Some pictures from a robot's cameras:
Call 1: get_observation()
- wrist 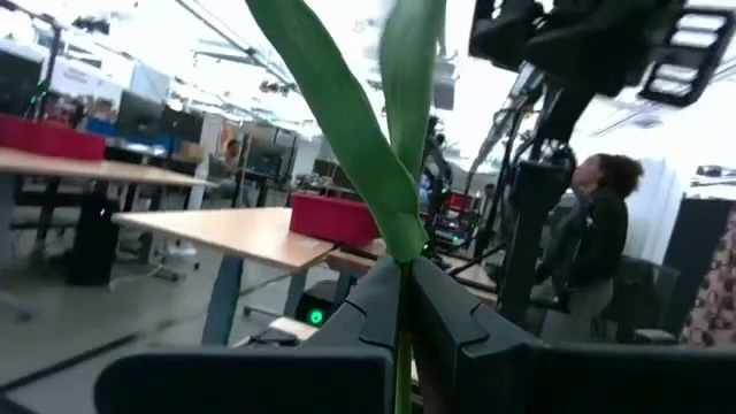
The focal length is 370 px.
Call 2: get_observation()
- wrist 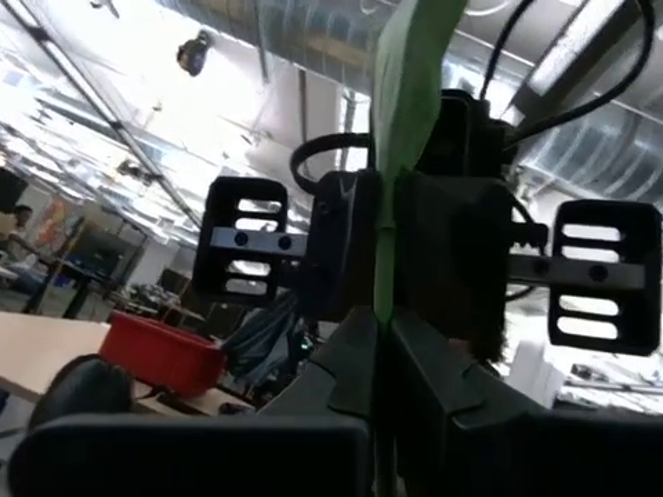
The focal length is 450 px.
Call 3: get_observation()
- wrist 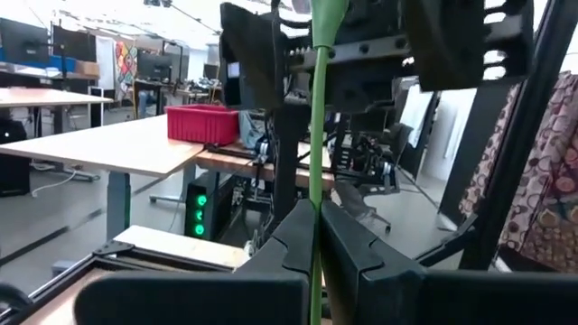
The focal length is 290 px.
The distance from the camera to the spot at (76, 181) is 9.9 ft.
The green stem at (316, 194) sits 0.4 ft from the camera.
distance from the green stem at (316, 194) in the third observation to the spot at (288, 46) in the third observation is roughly 0.4 ft
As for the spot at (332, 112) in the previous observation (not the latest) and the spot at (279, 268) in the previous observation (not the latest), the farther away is the spot at (332, 112) in the previous observation (not the latest).
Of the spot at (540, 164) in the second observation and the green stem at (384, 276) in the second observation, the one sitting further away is the spot at (540, 164) in the second observation.
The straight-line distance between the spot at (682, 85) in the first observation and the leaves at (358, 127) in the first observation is 0.8 ft.
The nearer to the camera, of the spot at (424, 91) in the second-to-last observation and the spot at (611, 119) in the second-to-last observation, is the spot at (424, 91) in the second-to-last observation.
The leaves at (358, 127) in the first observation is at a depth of 0.3 ft.
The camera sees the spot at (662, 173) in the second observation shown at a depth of 6.7 ft.
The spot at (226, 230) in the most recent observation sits 7.7 ft from the camera.
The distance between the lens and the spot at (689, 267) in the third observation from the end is 9.5 ft.
